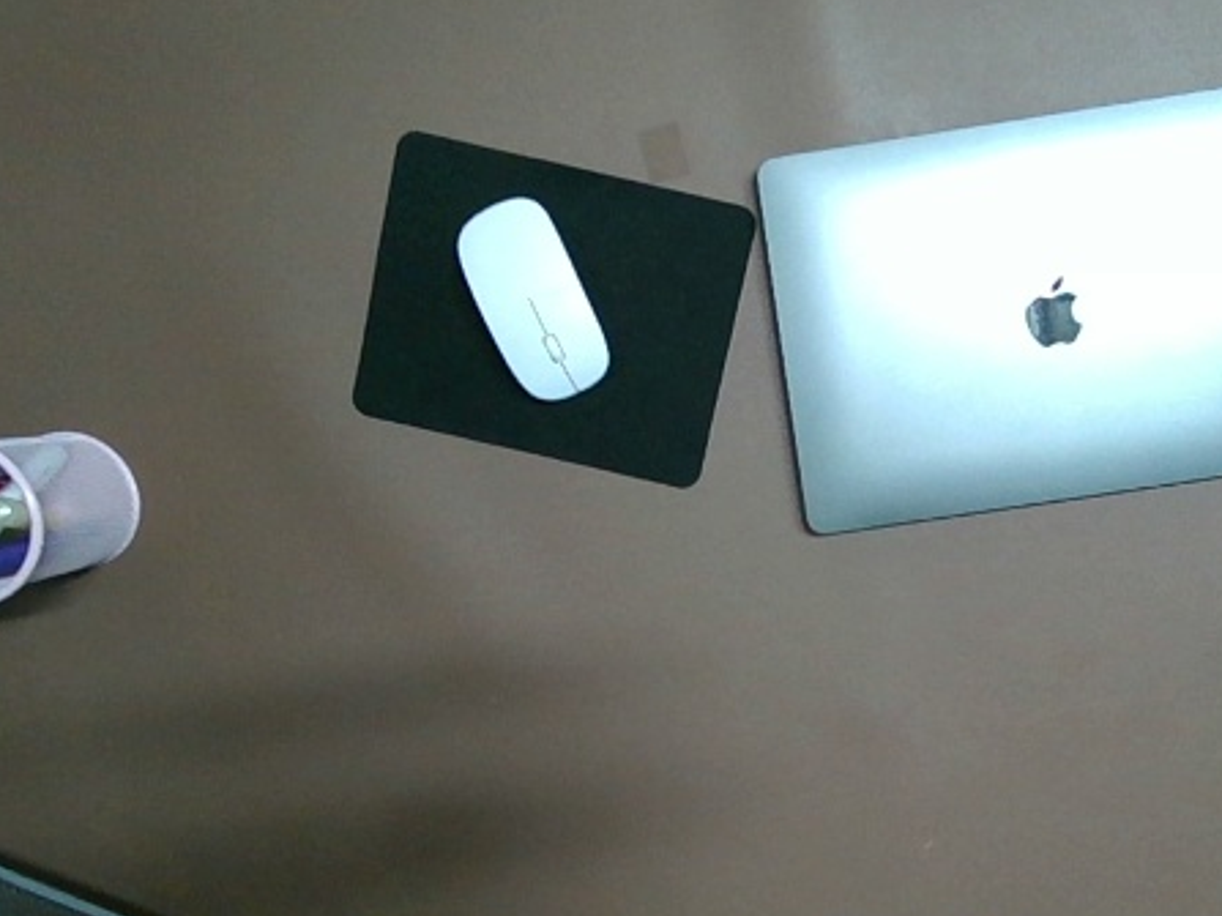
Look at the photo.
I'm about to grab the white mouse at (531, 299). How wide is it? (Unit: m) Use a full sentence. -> The width across the white mouse at (531, 299) works out to 0.056 metres.
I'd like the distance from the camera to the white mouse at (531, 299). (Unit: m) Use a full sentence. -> Relative to the camera, the white mouse at (531, 299) sits at a depth of 0.581 metres.
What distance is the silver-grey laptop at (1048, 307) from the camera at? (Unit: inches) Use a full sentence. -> Relative to the camera, the silver-grey laptop at (1048, 307) sits at a depth of 23.3 inches.
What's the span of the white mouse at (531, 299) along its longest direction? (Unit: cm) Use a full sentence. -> The estimate for the length of the white mouse at (531, 299) is 11.3 centimetres.
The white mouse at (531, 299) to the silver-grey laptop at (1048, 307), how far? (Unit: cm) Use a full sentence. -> The actual distance between the white mouse at (531, 299) and the silver-grey laptop at (1048, 307) is close to 28.7 centimetres.
